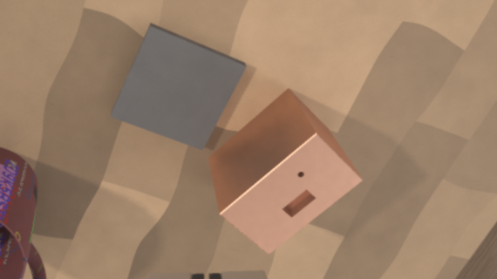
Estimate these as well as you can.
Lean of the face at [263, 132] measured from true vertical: 0 degrees
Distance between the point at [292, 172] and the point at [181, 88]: 10 cm
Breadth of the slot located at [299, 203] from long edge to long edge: 1 cm
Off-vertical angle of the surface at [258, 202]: 90 degrees
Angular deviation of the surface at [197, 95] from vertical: 90 degrees
